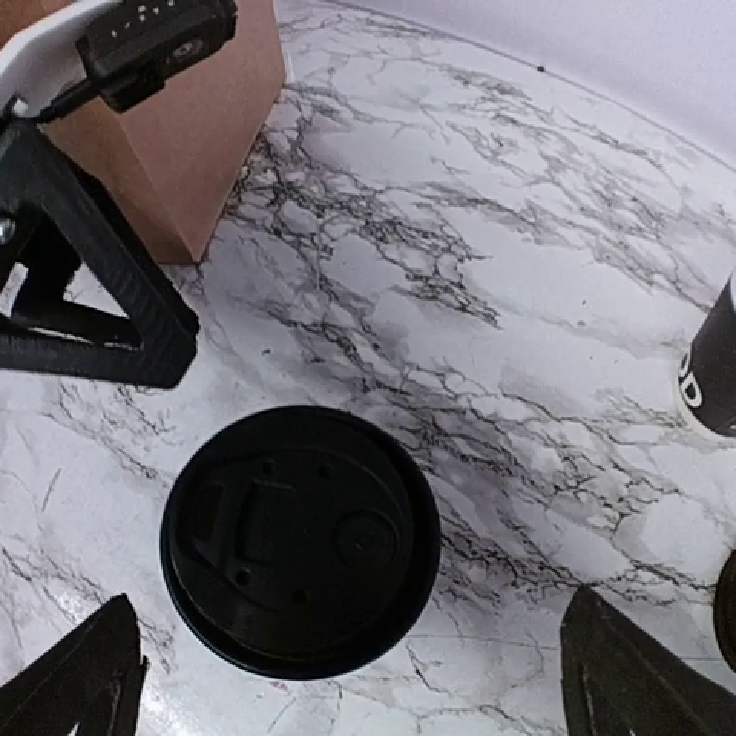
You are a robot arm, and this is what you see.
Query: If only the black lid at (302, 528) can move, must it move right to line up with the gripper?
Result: Yes
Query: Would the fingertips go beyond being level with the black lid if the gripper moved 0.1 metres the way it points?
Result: Yes
